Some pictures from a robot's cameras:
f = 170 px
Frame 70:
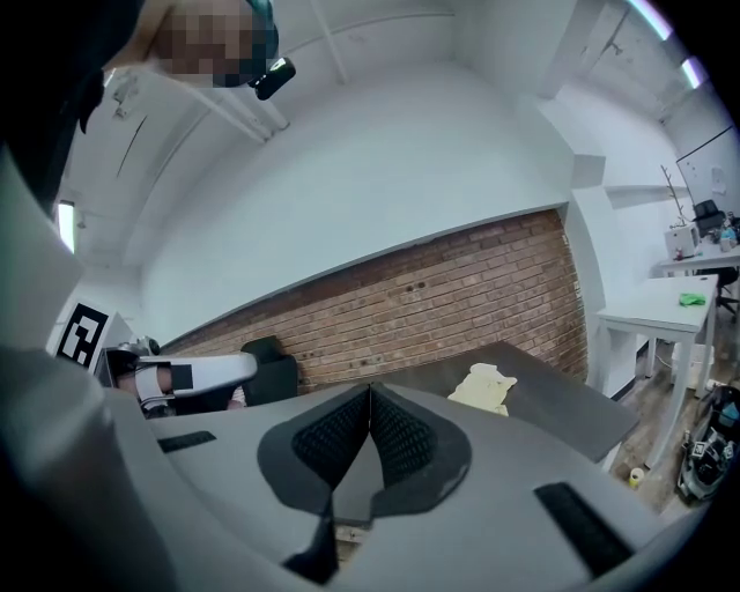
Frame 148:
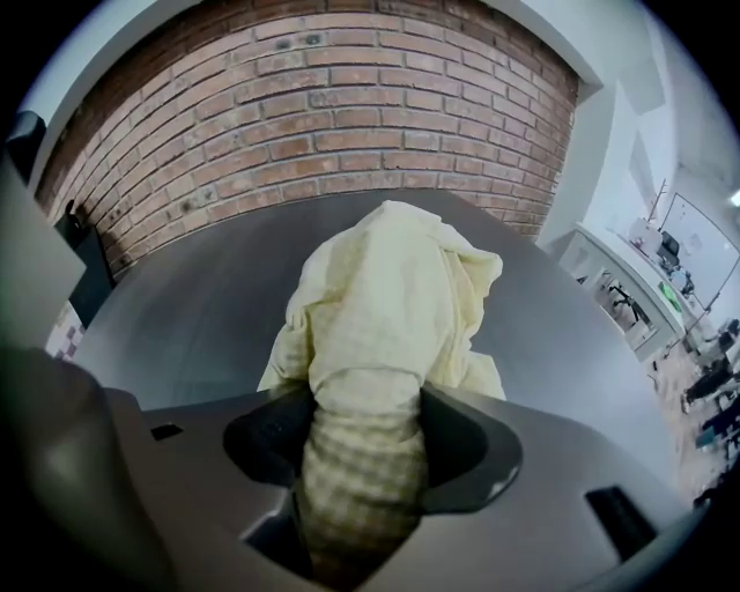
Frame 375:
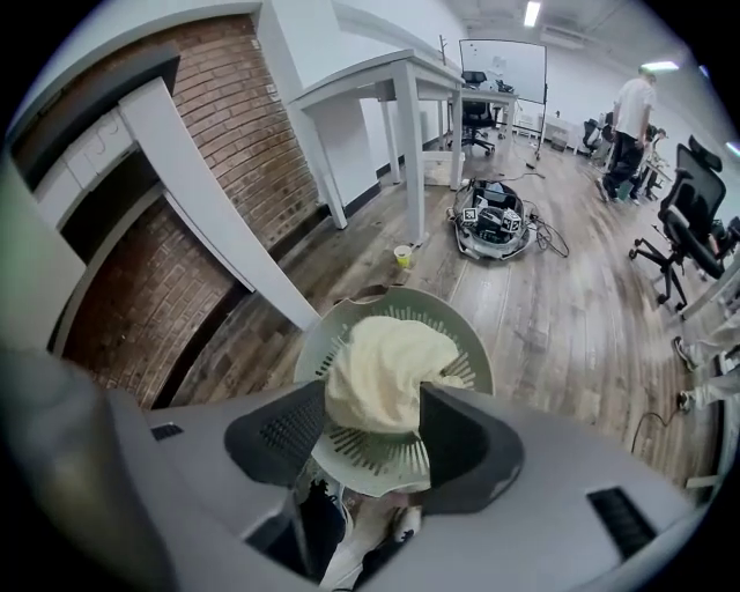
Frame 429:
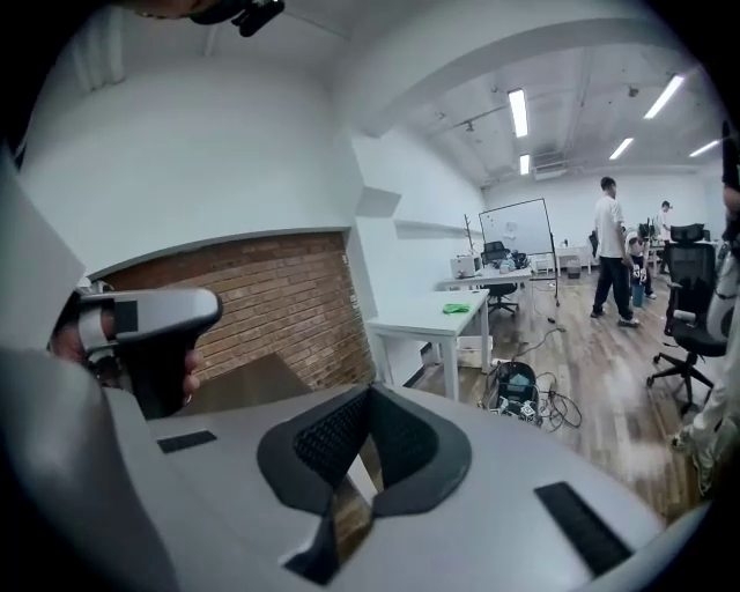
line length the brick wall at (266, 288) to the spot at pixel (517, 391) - 1667 mm
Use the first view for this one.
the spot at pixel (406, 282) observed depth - 941 mm
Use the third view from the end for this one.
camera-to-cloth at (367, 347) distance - 79 mm
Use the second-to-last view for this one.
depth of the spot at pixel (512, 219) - 599 mm
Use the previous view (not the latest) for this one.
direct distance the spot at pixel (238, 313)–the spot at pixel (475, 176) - 2005 mm
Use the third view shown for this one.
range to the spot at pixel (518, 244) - 648 mm
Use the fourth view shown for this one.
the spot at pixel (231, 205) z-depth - 652 mm
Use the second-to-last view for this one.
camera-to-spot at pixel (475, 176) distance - 1185 mm
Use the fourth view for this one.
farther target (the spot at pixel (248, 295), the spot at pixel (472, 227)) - the spot at pixel (472, 227)
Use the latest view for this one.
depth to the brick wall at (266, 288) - 888 mm
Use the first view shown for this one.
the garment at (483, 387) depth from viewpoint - 466 mm
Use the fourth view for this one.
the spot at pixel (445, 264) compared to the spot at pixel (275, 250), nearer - the spot at pixel (275, 250)
